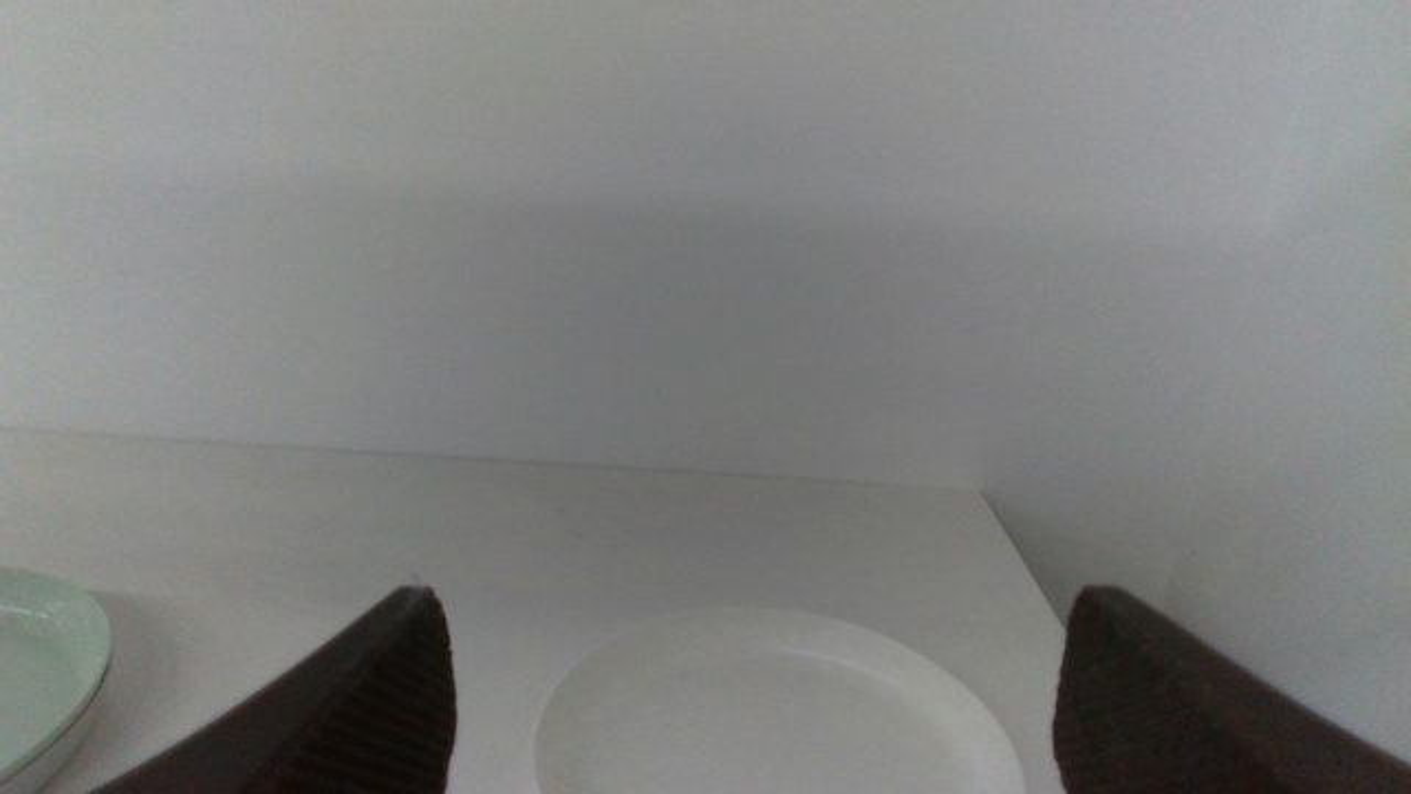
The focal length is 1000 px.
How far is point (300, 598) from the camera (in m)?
0.490
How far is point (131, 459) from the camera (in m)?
0.616
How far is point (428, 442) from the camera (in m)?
0.674
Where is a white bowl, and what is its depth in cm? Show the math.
Location: (777, 711)
Edges: (550, 700), (979, 700)
Apparent size = 979 − 550 = 429 px
True size ≈ 18.0 cm
Distance from the camera = focal length × true size / apparent size = 1000 × 18.0 / 429 = 42.0 cm
